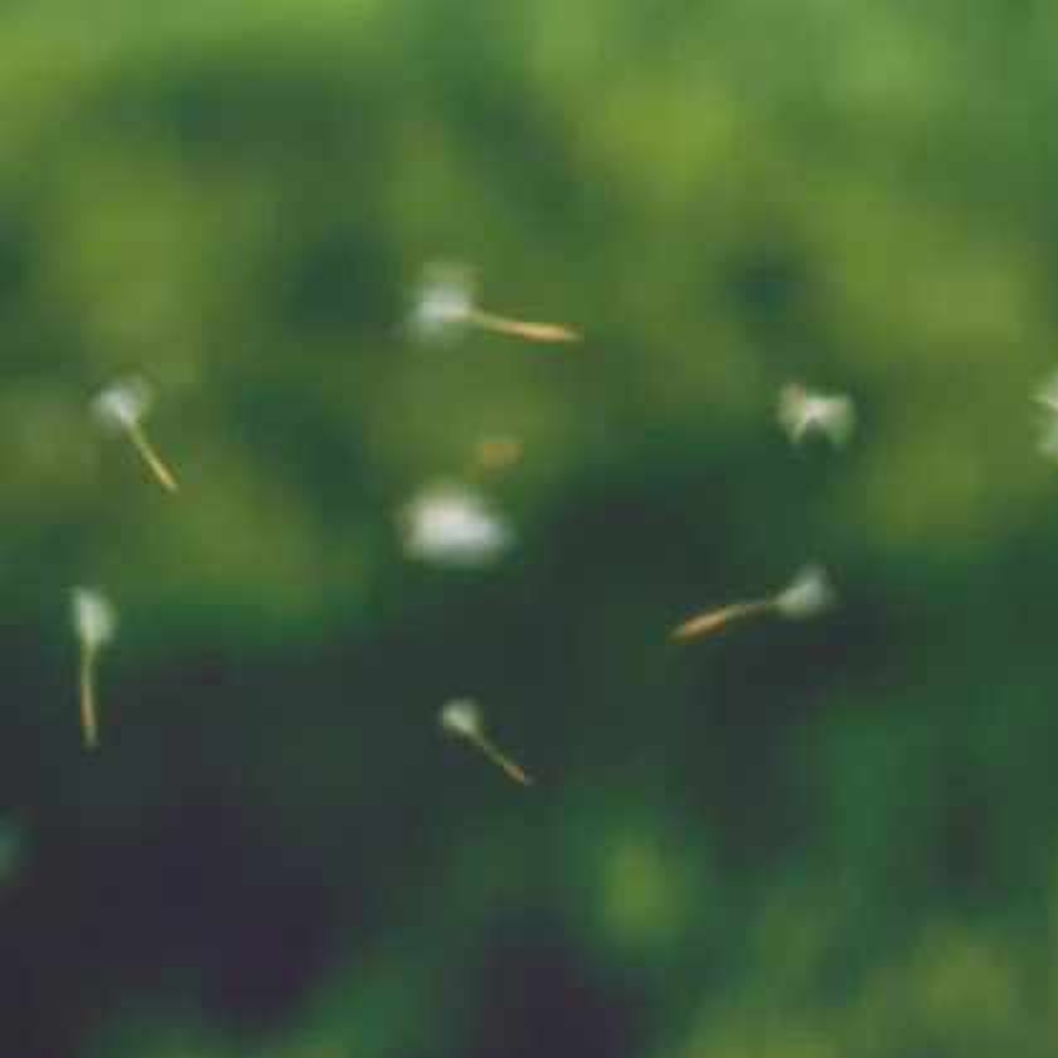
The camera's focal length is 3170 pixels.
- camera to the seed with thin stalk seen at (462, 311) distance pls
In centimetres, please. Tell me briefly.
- It's 32.4 centimeters away.
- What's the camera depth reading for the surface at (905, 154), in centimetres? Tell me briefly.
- 33.5 centimeters or so.
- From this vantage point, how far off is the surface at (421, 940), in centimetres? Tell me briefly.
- About 31.0 centimeters from the camera.
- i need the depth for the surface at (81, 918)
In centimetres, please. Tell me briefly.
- I'd say 30.7 centimeters.
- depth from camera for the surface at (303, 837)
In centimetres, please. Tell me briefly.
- Looks like 31.1 centimeters.
